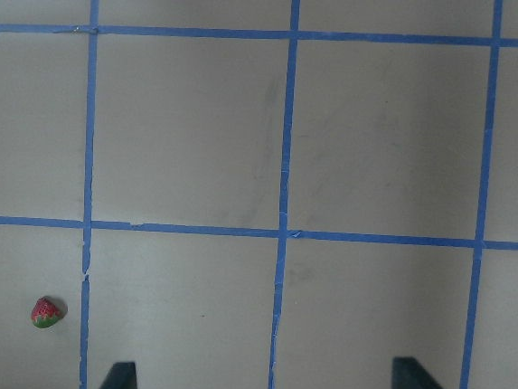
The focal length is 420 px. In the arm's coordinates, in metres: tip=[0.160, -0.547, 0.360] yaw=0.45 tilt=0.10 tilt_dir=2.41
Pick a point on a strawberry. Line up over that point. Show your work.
Strawberry: pixel (46, 314)
Where the gripper would land: (254, 261)
Gap right in the picture ≈ -0.256 m
Gap up in the picture ≈ -0.059 m
Picture right, in the arm's axes = (cos(yaw), sin(yaw)) = (cos(0.45), sin(0.45)) = (0.900, 0.435)
Picture up, in the arm's axes = (-sin(yaw), cos(yaw)) = (-0.435, 0.900)
Move = gap right × picture right + gap up × picture up = -0.256 × (0.900, 0.435) + (-0.059) × (-0.435, 0.900) = (-0.205, -0.164) m
New position = tip + move = (0.160, -0.547) + (-0.205, -0.164) = (-0.045, -0.711) m
Length of the move = √((-0.205)² + (-0.164)²) = 0.263 m
Lined up already (within 0.02 m)? 0.263 ≥ 0.02, so no
